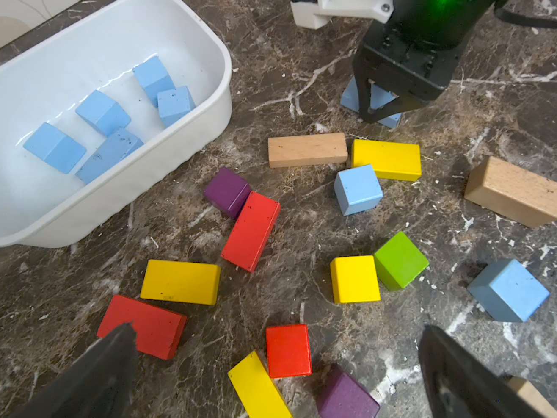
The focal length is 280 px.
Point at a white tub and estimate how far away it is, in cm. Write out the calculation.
Location: (221, 53)
Edges: (34, 45), (127, 204)
Size in the image = sqrt((127 - 34)^2 + (204 - 45)^2) = 184 px
Real size ≈ 16.8 cm
Depth = focal length * real size / size in the image = 280 * 16.8 / 184 = 25.6 cm
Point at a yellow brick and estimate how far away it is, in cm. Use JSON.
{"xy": [387, 160], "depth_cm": 26.3}
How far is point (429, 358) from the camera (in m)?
0.089
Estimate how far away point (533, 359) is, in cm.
21.3
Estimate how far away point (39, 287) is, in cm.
24.9
